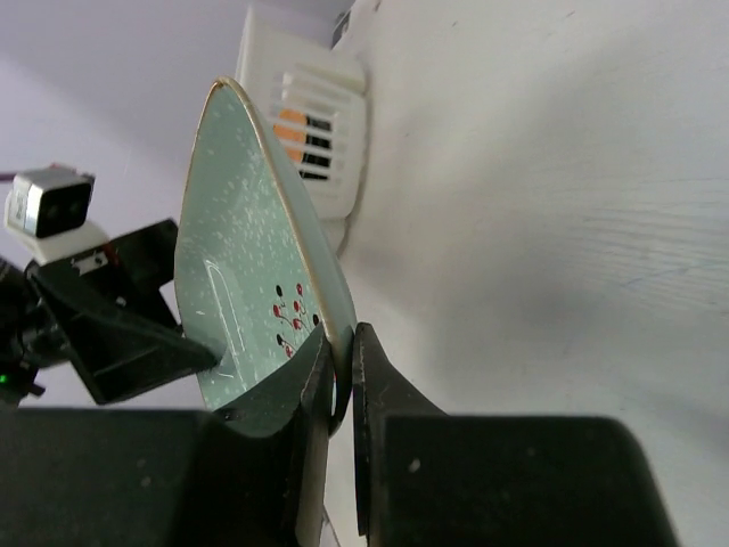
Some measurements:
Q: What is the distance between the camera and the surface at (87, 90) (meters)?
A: 0.762
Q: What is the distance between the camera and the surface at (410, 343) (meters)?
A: 0.390
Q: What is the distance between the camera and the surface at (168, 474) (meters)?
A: 0.031
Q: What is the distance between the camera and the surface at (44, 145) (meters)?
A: 0.757
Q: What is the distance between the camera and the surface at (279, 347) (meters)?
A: 0.225
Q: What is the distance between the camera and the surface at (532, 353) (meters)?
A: 0.249
